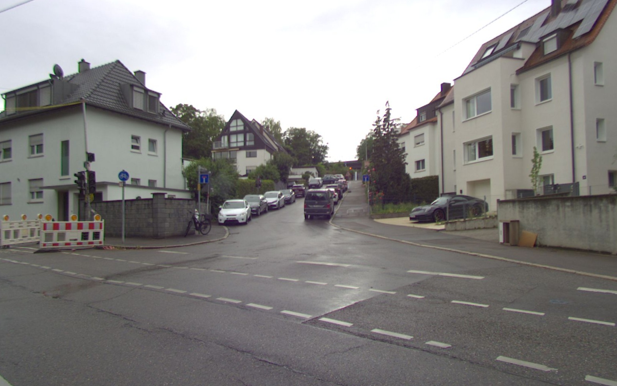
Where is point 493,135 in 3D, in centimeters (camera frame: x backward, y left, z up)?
(-2597, -1174, 352)

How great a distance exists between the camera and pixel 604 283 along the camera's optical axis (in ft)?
23.0

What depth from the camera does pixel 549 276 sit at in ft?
25.0

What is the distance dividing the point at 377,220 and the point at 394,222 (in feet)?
7.92

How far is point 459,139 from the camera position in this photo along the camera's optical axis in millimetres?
29140

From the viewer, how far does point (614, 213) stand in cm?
1058

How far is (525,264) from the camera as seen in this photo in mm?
9079

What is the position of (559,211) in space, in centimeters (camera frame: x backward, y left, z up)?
(-1206, -738, -54)

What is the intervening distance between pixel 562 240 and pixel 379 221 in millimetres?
13240

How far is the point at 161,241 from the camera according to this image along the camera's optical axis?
55.0ft

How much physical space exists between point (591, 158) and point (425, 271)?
1846 cm

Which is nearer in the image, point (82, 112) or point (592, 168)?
point (592, 168)

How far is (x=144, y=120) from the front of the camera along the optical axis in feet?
90.3

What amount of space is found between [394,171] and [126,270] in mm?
24627

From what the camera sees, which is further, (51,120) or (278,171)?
(278,171)

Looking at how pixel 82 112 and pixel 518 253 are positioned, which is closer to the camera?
pixel 518 253

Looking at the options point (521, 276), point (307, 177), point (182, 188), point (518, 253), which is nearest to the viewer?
point (521, 276)

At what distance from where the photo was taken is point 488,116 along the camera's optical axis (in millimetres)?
26459

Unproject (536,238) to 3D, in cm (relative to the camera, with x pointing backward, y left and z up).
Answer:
(-1282, -717, -140)

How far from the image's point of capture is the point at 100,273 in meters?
9.61

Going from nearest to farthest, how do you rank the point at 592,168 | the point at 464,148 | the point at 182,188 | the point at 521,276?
the point at 521,276 → the point at 592,168 → the point at 464,148 → the point at 182,188

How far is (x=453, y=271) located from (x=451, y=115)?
26.4 metres

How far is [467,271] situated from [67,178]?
24.6 m
